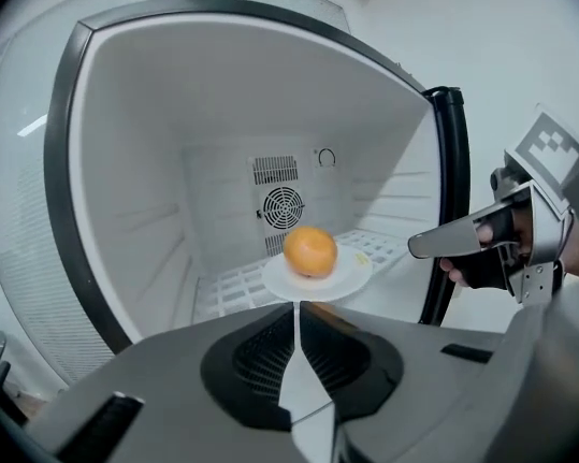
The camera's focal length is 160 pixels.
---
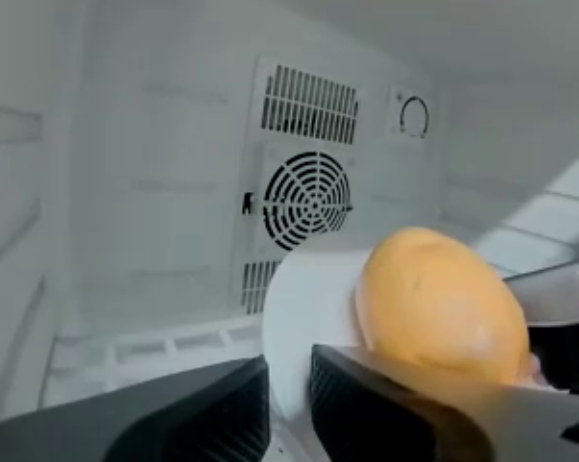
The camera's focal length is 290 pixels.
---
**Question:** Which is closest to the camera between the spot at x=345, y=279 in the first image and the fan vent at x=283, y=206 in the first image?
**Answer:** spot at x=345, y=279 in the first image

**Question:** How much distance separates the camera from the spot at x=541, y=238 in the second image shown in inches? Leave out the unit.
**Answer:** 8.4

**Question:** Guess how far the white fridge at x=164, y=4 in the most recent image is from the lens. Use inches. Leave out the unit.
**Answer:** 5.3

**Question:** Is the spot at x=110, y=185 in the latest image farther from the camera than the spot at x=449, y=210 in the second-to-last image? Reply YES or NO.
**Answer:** NO

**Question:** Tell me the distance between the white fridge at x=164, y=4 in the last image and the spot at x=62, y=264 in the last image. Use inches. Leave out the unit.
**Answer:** 6.5

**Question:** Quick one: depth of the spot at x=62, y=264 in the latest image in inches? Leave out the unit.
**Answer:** 5.8

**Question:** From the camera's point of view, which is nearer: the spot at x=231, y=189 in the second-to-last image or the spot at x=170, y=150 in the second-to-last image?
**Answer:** spot at x=170, y=150 in the second-to-last image

